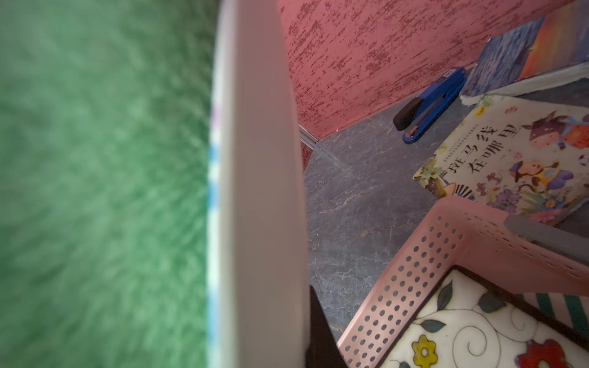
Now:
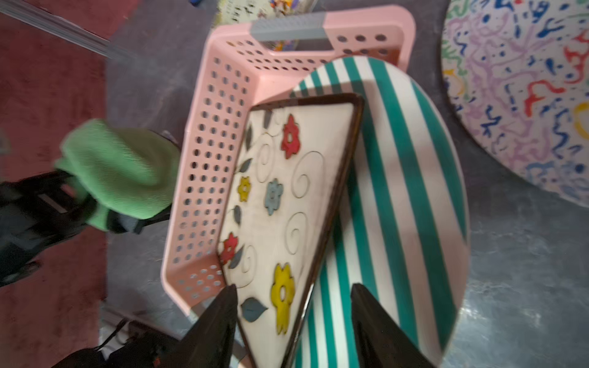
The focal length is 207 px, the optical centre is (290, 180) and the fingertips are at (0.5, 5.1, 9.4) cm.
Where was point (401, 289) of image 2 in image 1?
out of view
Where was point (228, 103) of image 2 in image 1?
[433, 254]
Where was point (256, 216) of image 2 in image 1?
out of view
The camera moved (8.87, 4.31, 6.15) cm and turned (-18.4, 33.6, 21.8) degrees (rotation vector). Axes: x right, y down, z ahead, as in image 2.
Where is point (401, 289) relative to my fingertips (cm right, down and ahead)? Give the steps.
Same point in image 1: out of view, so can't triangulate
Depth by eye ~ 10.2 cm
Right of the camera ~ 5.5 cm
Down from the camera ~ 5.0 cm
From the fingertips = (right, down, depth) - fingertips = (5.5, 5.0, 10.2) - (0.5, 5.1, 9.4) = (5.0, -0.1, 0.8) cm
Would closing now pinch that exact spot? maybe
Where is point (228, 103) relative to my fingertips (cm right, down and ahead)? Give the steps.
Same point in image 1: (433, 254)
Lens distortion: small
With the camera's turn undone = (433, 254) rotated by (18.4, -33.6, -21.8) degrees = (295, 152)
Disparity in x = 295 - 228 = 67 px
Pixels from centre = 295 - 290 = 5 px
Depth = (focal length * move right - pixels from centre * move ahead) / disparity = (207 * 8.87 - 5 * 6.15) / 67 = (1836.09 - 30.75) / 67 = 1805.34 / 67 = 26.9 cm
Right of the camera ~ -8.2 cm
Down from the camera ~ -9.4 cm
From the fingertips = (right, down, depth) - fingertips = (-8.2, -9.4, 26.9) - (0.5, 5.1, 9.4) = (-8.7, -14.5, 17.5) cm
Would closing now pinch that exact spot? no
